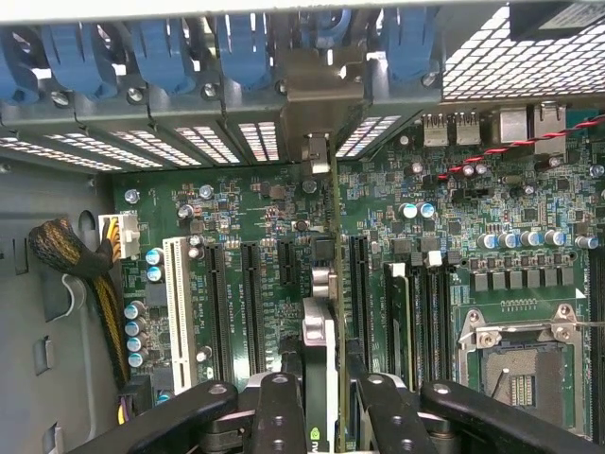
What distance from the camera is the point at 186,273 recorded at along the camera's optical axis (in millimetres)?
207

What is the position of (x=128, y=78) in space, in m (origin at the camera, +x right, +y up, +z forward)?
(-0.047, 0.041, 0.100)

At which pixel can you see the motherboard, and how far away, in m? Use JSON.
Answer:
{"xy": [235, 204], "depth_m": 0.213}

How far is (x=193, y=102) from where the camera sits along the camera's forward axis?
0.337 feet

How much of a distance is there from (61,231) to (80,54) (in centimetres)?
8.3

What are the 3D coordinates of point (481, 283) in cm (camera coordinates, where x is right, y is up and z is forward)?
(10.4, -3.0, 21.4)

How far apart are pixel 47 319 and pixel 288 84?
143 millimetres

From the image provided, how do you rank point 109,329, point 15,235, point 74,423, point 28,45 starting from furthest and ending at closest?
1. point 109,329
2. point 74,423
3. point 15,235
4. point 28,45

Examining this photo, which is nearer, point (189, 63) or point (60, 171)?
point (189, 63)

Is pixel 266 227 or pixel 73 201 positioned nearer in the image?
pixel 73 201

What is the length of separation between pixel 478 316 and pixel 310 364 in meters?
0.136

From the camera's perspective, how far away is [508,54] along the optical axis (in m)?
0.126

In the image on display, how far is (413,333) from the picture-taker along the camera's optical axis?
0.216 m

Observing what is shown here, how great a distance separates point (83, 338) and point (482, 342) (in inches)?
8.54

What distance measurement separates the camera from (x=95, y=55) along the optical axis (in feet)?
0.291

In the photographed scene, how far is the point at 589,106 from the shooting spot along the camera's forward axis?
20.0 cm

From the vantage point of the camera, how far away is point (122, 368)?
0.681ft

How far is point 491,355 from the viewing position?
21.9cm
